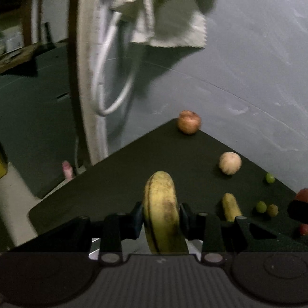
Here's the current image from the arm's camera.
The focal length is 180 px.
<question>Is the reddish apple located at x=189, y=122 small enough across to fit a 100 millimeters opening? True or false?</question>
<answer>True.</answer>
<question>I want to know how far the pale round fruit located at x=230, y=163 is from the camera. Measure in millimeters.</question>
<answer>361</answer>
